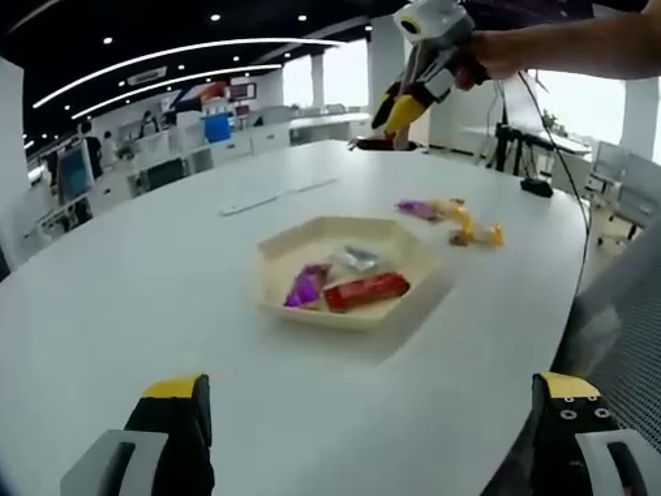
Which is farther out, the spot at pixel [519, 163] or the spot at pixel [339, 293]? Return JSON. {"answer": "spot at pixel [519, 163]"}
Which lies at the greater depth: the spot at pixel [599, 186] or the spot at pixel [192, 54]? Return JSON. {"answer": "spot at pixel [192, 54]"}
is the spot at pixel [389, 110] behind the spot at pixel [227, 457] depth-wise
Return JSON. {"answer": true}
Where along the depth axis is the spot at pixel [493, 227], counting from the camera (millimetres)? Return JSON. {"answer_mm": 376}
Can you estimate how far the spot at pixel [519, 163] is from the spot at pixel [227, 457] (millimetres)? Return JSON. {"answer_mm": 1357}
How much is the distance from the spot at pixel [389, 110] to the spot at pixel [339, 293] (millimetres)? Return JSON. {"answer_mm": 229}
